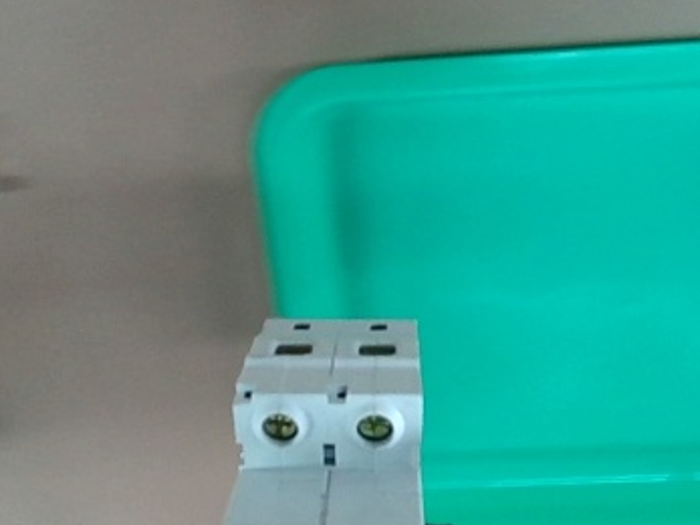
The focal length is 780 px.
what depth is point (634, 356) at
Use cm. 38.3 centimeters
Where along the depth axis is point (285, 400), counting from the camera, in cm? 14.7 centimeters
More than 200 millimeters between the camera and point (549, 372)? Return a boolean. true
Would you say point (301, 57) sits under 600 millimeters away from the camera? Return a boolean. true
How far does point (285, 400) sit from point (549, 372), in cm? 27.0 centimeters
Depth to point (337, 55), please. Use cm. 32.8 centimeters
